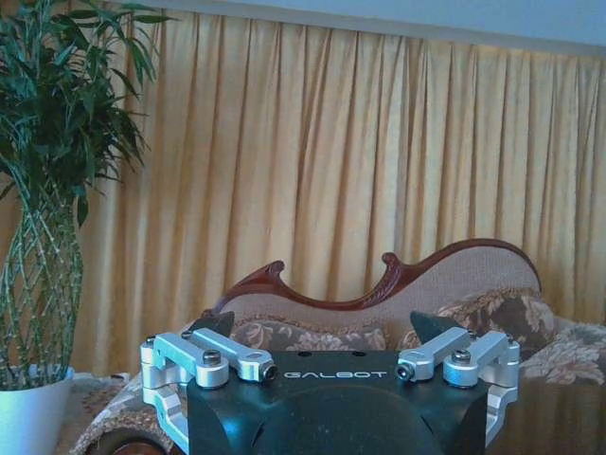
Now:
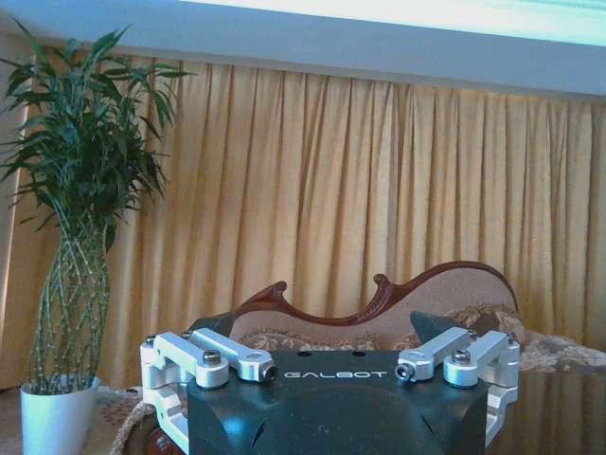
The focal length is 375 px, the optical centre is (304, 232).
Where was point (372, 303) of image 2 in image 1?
[380, 285]
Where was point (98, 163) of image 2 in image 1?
[60, 122]
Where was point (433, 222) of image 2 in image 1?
[446, 195]
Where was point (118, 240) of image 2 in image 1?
[95, 213]
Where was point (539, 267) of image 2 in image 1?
[560, 246]
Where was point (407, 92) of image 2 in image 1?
[420, 48]
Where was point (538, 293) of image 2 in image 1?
[557, 274]
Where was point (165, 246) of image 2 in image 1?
[149, 221]
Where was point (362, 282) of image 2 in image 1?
[367, 260]
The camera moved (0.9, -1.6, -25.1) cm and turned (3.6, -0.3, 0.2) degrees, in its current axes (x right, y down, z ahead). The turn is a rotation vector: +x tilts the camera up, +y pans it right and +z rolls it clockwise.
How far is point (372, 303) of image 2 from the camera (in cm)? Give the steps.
Same point in image 1: (380, 285)
Lens distortion: small
Without the rotation = (380, 285) rotated by (-3.6, 0.3, -0.2) degrees = (383, 309)
Disparity in x = 383 − 372 = 11 px
Pixels from centre = 383 − 304 = 79 px
Depth = (focal length × move right − pixels from centre × move ahead) ÷ disparity = (375 × 0.9 − 79 × (-25.1)) ÷ 11 = (337.5 − (-1982.9)) ÷ 11 = 2320.4 ÷ 11 = 210.9 cm
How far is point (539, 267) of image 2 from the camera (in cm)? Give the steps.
Same point in image 1: (560, 246)
Lens distortion: small
Without the rotation = (560, 246) rotated by (-3.6, 0.3, -0.2) degrees = (564, 269)
Disparity in x = 564 − 539 = 25 px
Pixels from centre = 564 − 304 = 260 px
Depth = (focal length × move right − pixels from centre × move ahead) ÷ disparity = (375 × 0.9 − 260 × (-25.1)) ÷ 25 = (337.5 − (-6526)) ÷ 25 = 6863.5 ÷ 25 = 274.5 cm
